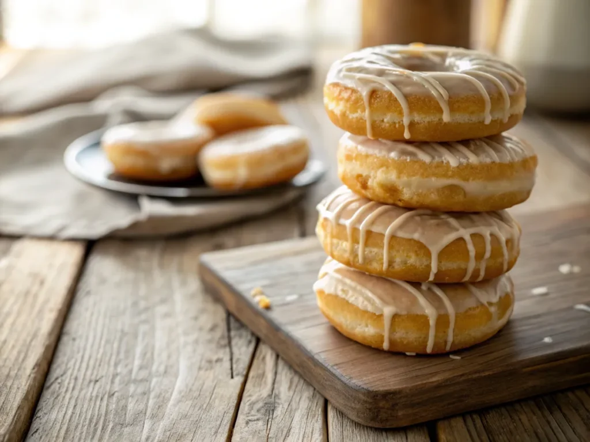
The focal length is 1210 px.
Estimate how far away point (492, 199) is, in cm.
56.9
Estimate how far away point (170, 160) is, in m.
0.81
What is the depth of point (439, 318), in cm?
57.2
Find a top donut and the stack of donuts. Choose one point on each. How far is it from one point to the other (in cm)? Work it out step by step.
Top donut: at (423, 93), depth: about 55.1 cm
Stack of donuts: at (422, 197), depth: about 56.5 cm
Gap across the image: about 4.8 cm
Depth gap = 56.5 - 55.1 = 1.4 cm
Total distance = sqrt(gap across the image^2 + depth gap^2) = sqrt(4.8^2 + 1.4^2) = 5.0 cm
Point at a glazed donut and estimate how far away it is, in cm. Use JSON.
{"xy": [416, 239], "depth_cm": 56.5}
